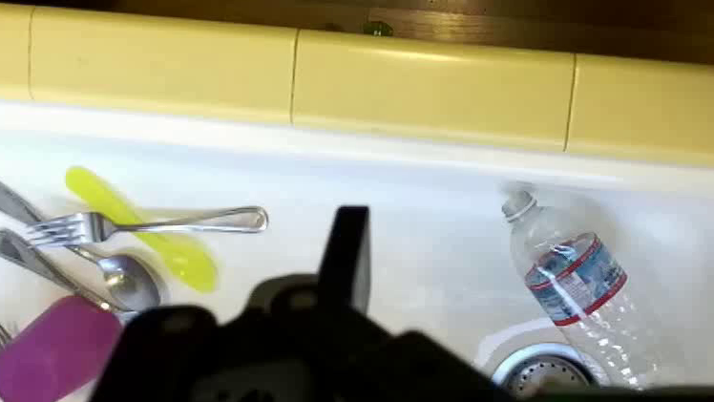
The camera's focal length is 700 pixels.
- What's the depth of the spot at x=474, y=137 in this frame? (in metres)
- The camera is 0.391 metres from the spot at x=474, y=137.
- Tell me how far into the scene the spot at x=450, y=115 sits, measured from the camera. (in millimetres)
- 391 millimetres.
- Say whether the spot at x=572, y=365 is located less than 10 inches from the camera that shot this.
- no
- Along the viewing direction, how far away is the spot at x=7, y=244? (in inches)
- Around 25.6 inches.
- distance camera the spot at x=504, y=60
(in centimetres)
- Estimated at 38.1 centimetres.
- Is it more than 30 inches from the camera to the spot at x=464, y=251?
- no
